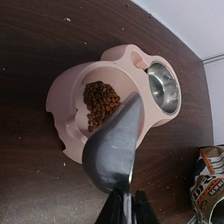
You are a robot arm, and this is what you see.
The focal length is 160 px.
what is distance between the metal scoop near (113,149) and the shiny steel dish near (163,87)
Measure in centimetres. A rough figure will do.
Approximately 30 centimetres
Point (72,169) is further than the pink double bowl near (60,100) by how much, in centimetres? A rough figure will do.
Approximately 3 centimetres
depth check: the shiny steel dish near (163,87) vs the metal scoop near (113,149), which is farther
The shiny steel dish
Which is more close to camera, point (37,137) or point (111,169)?
Point (111,169)
i need the depth for point (46,23)
Measure in centimetres. A rough figure will do.
Approximately 21 centimetres
Point (145,16) is further than point (175,79) by how much, in centimetres? A rough figure will do.
Approximately 6 centimetres
At what distance from the camera does point (156,141) appear, in centimetres? A rough figure will do.
Approximately 34 centimetres
